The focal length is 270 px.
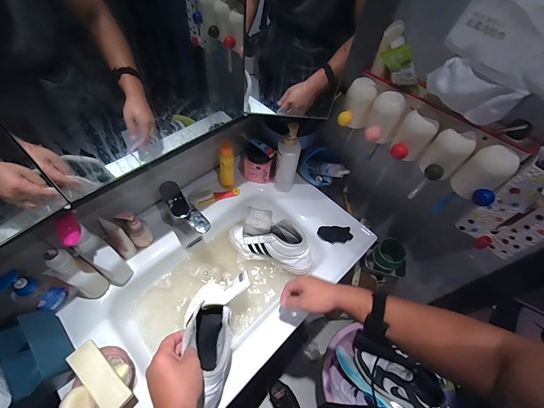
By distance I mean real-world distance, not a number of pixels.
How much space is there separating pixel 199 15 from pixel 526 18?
0.86 metres

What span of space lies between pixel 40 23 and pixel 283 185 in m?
0.80

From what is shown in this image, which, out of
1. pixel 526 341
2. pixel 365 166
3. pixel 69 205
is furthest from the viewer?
pixel 365 166

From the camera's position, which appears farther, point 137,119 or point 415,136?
point 137,119

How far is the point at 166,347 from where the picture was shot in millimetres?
458

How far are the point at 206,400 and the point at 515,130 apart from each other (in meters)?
0.73

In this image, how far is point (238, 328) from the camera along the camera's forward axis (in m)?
0.74

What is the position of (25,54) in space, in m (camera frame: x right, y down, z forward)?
(-0.651, -0.394, 0.682)

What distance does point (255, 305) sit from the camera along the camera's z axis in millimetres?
776

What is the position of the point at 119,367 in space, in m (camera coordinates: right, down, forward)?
(-0.303, 0.322, 0.540)

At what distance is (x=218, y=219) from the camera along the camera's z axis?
2.810 feet

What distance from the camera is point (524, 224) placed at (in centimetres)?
55.8

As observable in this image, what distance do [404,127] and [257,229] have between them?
0.48m

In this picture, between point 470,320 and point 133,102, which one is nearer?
point 470,320

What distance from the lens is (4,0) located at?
0.60 m

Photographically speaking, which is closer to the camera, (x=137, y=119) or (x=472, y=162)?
(x=472, y=162)

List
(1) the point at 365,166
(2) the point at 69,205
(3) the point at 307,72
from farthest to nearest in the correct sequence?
(3) the point at 307,72 → (1) the point at 365,166 → (2) the point at 69,205

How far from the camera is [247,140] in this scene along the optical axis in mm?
869

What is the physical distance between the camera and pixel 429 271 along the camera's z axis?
978 mm

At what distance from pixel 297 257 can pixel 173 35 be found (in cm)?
160.8

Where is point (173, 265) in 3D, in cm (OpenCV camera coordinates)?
(-29.9, 18.4, 82.1)

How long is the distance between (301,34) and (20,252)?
1103mm

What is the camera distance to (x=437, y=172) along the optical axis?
0.57 m
